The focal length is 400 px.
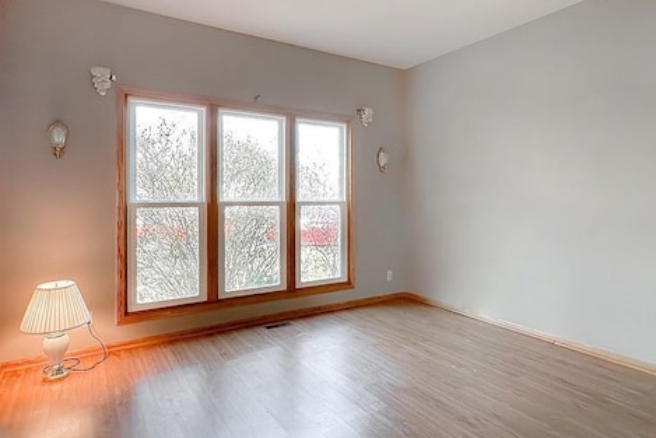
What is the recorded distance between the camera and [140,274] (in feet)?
12.0

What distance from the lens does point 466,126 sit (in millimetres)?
4411

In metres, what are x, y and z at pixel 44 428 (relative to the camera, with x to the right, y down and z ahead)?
(-1.60, 1.19, 2.34)

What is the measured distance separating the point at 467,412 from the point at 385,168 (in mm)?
3256

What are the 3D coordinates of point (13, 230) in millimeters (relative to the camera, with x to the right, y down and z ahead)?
(-2389, 83, 3139)

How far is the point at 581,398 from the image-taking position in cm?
258

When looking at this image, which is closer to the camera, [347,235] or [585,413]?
[585,413]

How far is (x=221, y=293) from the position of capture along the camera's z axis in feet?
13.3

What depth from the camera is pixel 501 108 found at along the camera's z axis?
4026mm

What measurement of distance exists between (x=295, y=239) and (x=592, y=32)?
133 inches

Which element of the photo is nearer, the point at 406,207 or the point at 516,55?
the point at 516,55

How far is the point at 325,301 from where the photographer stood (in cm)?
469

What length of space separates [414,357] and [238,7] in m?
3.36

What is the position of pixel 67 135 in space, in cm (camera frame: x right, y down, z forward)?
(-209, -68, 330)

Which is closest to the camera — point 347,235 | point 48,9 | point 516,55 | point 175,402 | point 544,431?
point 544,431

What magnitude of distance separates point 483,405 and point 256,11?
11.8 feet

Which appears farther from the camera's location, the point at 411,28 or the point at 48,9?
the point at 411,28

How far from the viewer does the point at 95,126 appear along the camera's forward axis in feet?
11.2

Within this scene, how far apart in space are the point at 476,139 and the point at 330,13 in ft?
6.56

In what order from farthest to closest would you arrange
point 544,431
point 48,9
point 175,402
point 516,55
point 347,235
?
1. point 347,235
2. point 516,55
3. point 48,9
4. point 175,402
5. point 544,431

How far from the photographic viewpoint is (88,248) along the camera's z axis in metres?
3.42

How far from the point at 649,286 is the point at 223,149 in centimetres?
386

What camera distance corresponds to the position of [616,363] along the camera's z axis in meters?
3.14
